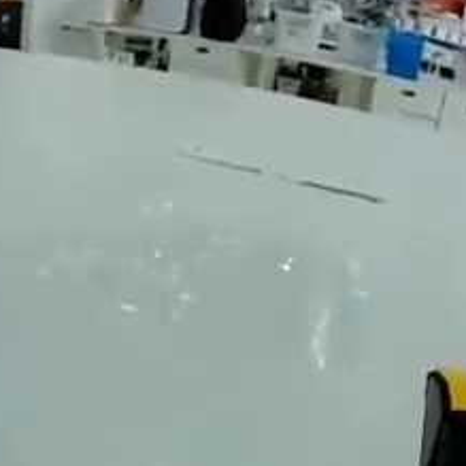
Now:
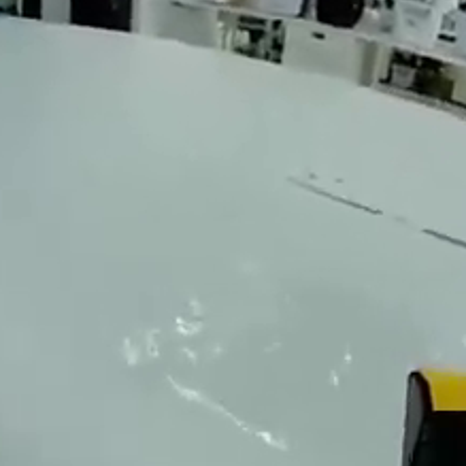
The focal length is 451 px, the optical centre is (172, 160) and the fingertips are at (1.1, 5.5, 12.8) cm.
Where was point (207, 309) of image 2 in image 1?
[125, 266]
